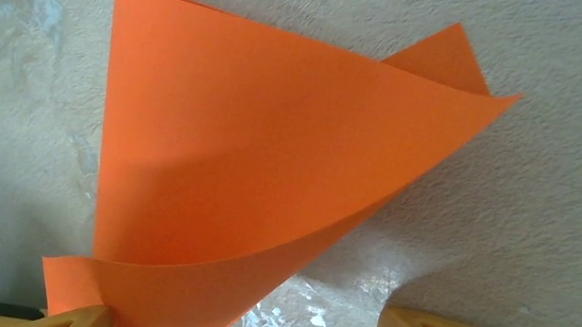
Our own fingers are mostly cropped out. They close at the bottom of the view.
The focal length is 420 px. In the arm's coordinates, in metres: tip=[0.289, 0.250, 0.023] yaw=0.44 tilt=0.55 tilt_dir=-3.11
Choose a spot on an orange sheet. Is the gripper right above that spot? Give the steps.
Orange sheet: at (258, 139)
Where the gripper would land: (263, 308)
Error right in the picture ≈ -0.002 m
Error up in the picture ≈ 0.041 m
Picture right, in the arm's axes = (cos(yaw), sin(yaw)) = (cos(0.44), sin(0.44)) = (0.905, 0.426)
Picture up, in the arm's axes = (-sin(yaw), cos(yaw)) = (-0.426, 0.905)
Move = error right · picture right + error up · picture up = -0.002 · (0.905, 0.426) + 0.041 · (-0.426, 0.905) = (-0.019, 0.036) m
Target = tip + move = (0.289, 0.250) + (-0.019, 0.036) = (0.270, 0.286) m
Distance to move = √((-0.019)² + 0.036²) = 0.041 m
Lined up (within 0.02 m)? 0.041 ≥ 0.02, so no
